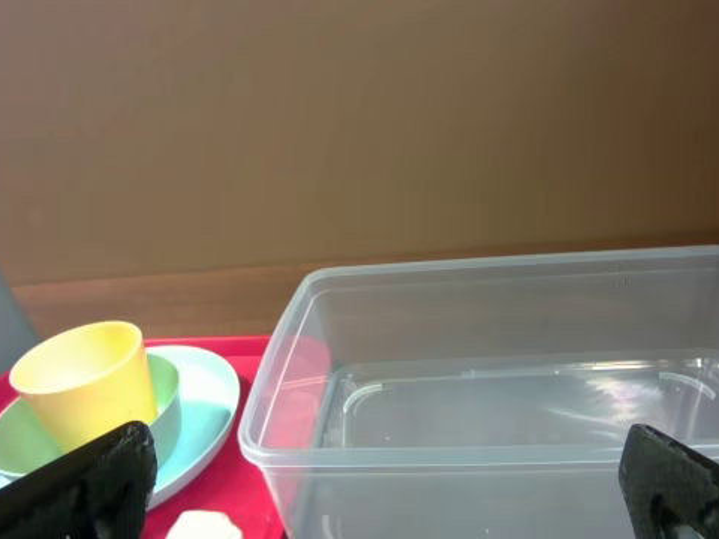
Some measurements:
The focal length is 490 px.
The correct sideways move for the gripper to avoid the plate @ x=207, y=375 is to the right.
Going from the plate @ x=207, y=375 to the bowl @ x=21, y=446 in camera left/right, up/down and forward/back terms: 8.4 cm left, 2.6 cm down and 9.3 cm back.
